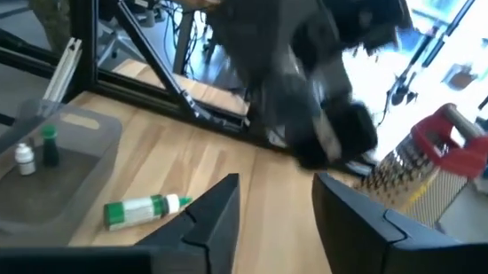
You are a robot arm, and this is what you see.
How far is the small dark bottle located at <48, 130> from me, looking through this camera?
About 15.8 in.
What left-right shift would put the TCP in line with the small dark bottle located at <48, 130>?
11.8 in left.
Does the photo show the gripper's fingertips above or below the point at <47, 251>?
Above.
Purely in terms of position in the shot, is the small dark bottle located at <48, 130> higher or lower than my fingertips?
Higher.
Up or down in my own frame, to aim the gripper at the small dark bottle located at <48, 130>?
Down.
